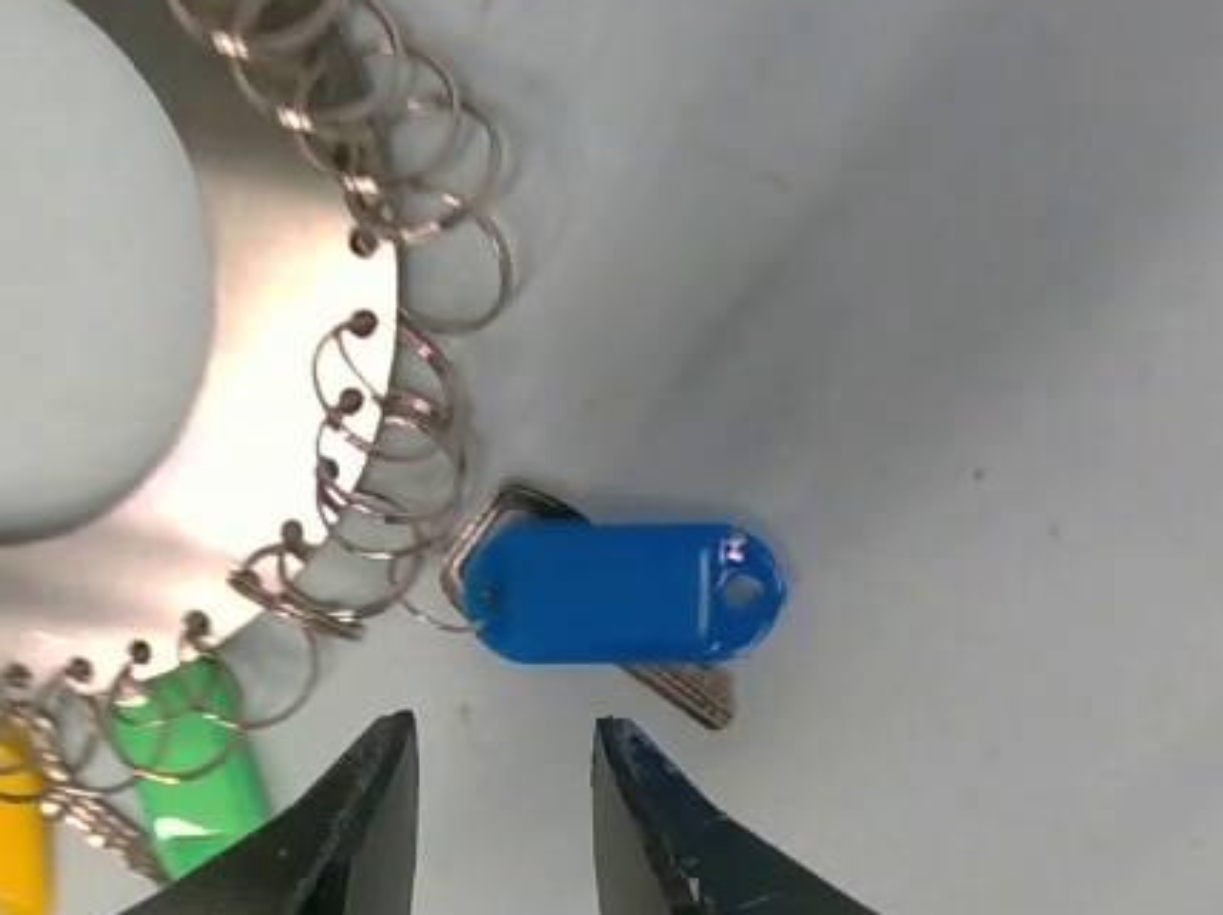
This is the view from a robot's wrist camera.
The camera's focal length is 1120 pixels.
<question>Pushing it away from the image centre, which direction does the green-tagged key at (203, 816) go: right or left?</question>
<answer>Left.</answer>
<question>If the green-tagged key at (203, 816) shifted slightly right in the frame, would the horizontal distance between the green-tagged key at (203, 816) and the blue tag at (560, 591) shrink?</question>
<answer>Yes.</answer>
